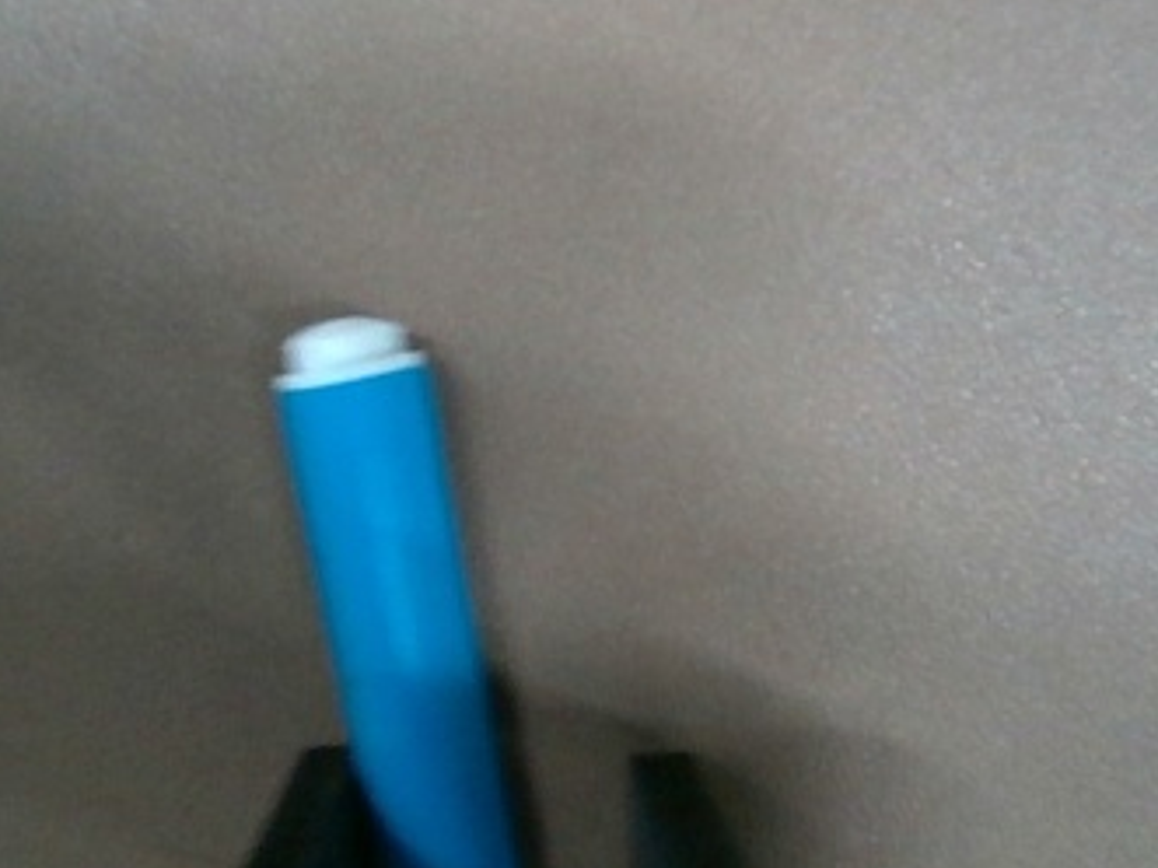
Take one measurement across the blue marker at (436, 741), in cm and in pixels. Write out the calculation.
Real size ~ 1.6 cm
Endpoints: (350, 758), (498, 730)
Size in the image = sqrt((498 - 350)**2 + (758 - 730)**2) = 151 px
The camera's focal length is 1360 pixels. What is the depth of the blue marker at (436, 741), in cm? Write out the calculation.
Distance = focal length * real size / size in the image = 1360 * 1.6 / 151 = 14.4 cm
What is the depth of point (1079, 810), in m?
0.151
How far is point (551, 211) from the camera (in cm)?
15.2
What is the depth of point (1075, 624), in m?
0.150
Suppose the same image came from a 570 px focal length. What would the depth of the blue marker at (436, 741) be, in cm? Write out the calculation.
Distance = focal length * real size / size in the image = 570 * 1.6 / 151 = 6.0 cm
